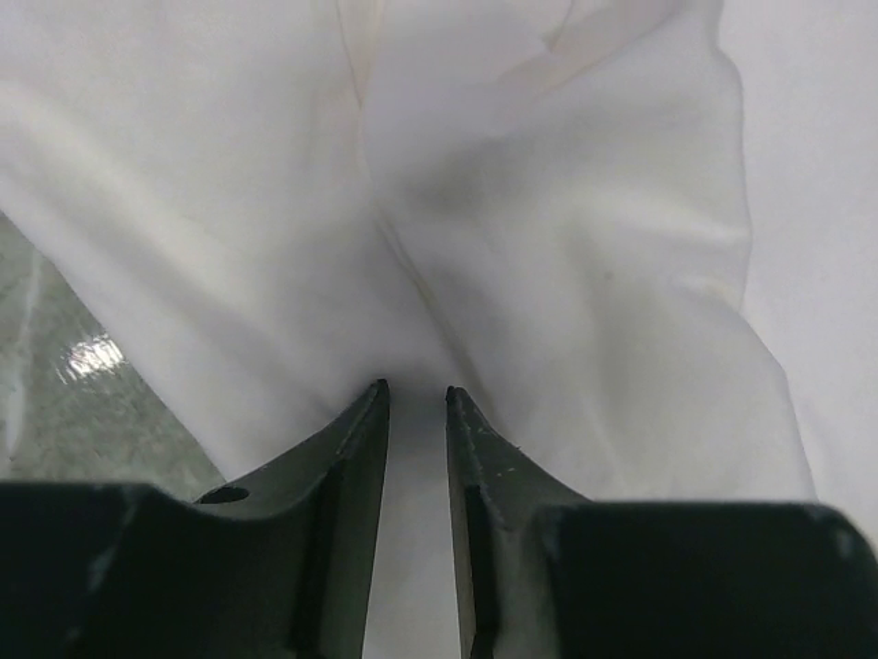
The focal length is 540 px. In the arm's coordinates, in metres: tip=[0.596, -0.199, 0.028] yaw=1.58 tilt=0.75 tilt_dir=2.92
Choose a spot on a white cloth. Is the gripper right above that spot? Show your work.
White cloth: pixel (299, 199)
Where the gripper would land: (413, 392)
Offset right in the image ≈ -0.031 m
Offset up in the image ≈ 0.052 m
Image right, in the arm's axes = (cos(yaw), sin(yaw)) = (cos(1.58), sin(1.58)) = (-0.009, 1.000)
Image up, in the arm's axes = (-sin(yaw), cos(yaw)) = (-1.000, -0.009)
Move = offset right * image right + offset up * image up = -0.031 * (-0.009, 1.000) + 0.052 * (-1.000, -0.009) = (-0.052, -0.031) m
Goal = tip + move = (0.596, -0.199) + (-0.052, -0.031) = (0.544, -0.230) m
Distance to move = sqrt((-0.052)^2 + (-0.031)^2) = 0.061 m
Lined up (within 0.02 m)? 0.061 >= 0.02, so no
